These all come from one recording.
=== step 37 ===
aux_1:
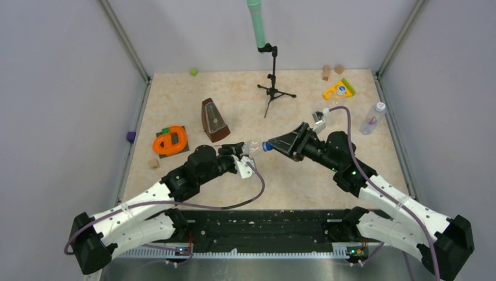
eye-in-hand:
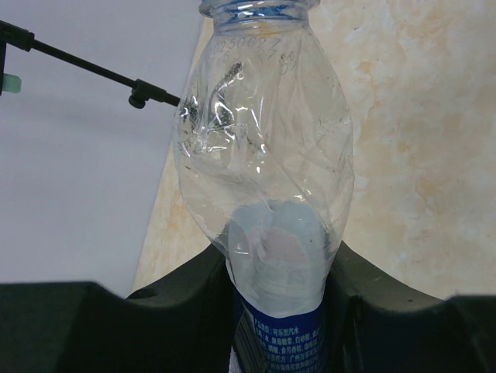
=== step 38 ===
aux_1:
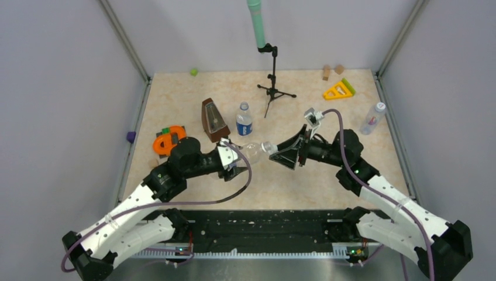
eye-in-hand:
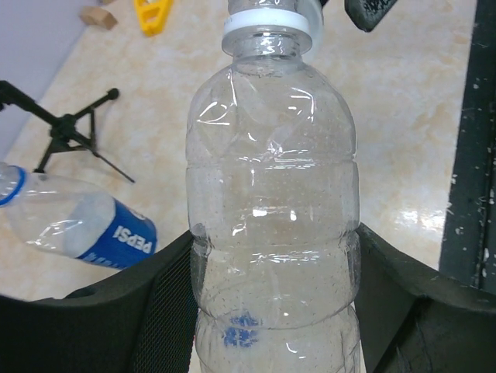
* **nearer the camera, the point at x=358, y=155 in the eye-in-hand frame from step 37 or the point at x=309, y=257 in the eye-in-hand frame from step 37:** The point at x=309, y=257 in the eye-in-hand frame from step 37.
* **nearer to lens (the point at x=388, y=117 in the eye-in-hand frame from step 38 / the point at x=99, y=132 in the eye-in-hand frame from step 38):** The point at x=388, y=117 in the eye-in-hand frame from step 38.
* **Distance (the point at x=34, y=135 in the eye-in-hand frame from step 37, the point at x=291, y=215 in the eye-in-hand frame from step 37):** 60.5 cm.
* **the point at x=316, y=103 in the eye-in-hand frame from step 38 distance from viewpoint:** 9.9 cm.
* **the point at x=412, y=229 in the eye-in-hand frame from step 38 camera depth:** 34.8 cm.
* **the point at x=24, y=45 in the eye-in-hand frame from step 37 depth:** 37.1 cm.
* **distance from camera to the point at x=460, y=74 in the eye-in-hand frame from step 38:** 39.9 cm.
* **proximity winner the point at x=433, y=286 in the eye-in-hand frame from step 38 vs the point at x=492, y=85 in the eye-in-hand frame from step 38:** The point at x=433, y=286 in the eye-in-hand frame from step 38.
